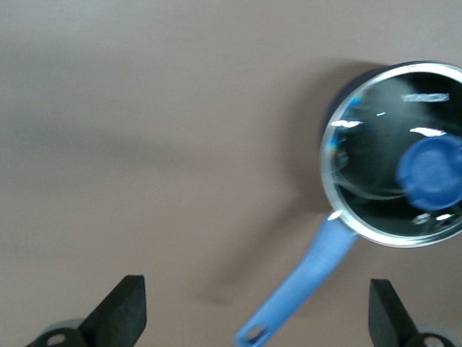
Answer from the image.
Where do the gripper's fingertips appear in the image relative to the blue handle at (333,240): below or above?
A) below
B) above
A

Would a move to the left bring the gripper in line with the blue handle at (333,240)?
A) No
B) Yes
A

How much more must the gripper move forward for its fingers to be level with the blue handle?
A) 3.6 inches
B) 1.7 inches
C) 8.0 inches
C

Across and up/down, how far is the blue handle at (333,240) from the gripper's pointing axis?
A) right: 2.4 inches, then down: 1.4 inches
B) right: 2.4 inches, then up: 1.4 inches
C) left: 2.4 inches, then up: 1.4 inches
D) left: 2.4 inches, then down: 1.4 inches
A

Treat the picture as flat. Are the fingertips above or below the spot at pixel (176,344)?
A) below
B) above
B

